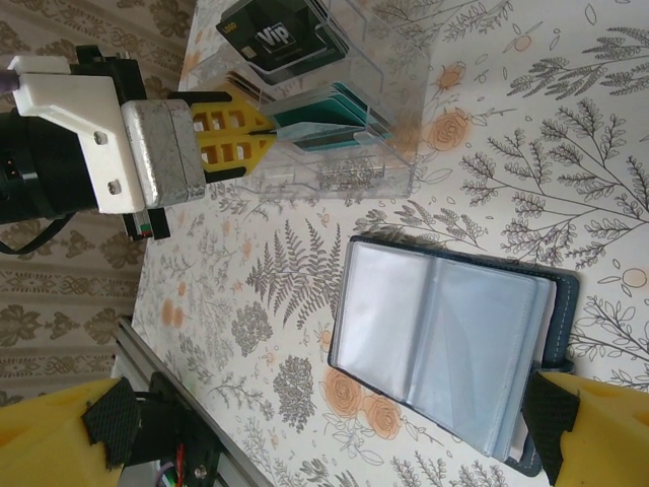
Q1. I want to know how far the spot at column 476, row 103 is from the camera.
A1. 0.252 metres.

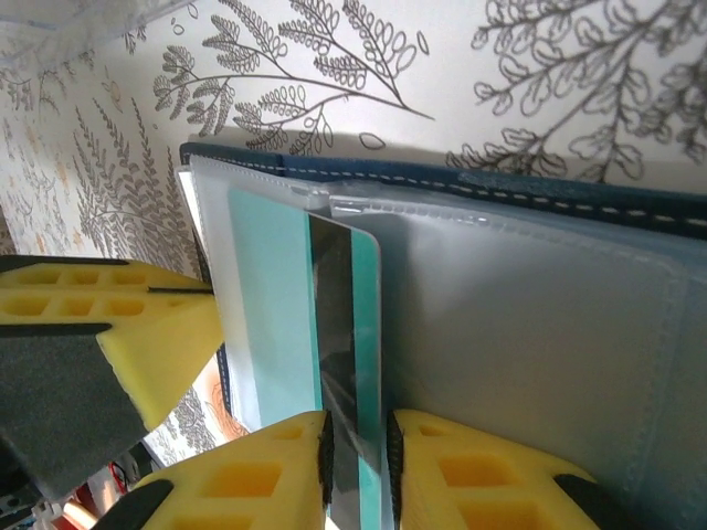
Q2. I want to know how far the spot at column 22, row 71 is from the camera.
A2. 0.255 metres.

